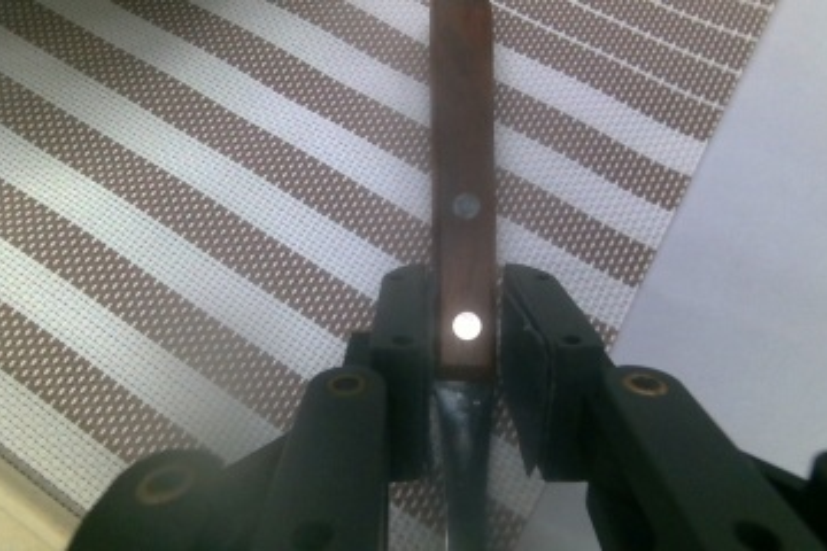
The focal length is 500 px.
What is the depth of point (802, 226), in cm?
12.0
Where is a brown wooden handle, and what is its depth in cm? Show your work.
Pixel: (462, 79)
Edge pixels: (434, 190), (494, 190)
Size in pixels = 494 - 434 = 60 px
True size ~ 1.2 cm
Depth = focal length * true size / size in pixels = 500 * 1.2 / 60 = 10.0 cm
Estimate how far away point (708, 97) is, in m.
0.130
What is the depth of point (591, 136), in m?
0.126
